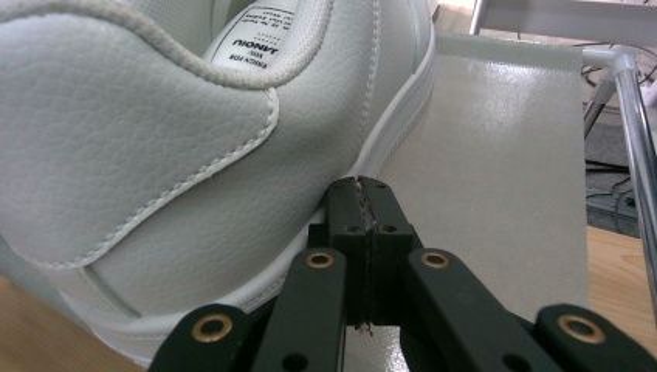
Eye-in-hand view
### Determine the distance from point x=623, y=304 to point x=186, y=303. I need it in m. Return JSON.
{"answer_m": 0.371}

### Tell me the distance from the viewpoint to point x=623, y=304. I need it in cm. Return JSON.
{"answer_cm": 30.0}

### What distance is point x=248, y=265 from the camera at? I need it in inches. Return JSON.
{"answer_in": 4.1}

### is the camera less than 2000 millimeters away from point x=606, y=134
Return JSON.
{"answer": true}

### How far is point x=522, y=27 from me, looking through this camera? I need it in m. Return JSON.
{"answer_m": 1.472}

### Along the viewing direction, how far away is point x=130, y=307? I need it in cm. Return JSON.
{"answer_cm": 10.8}

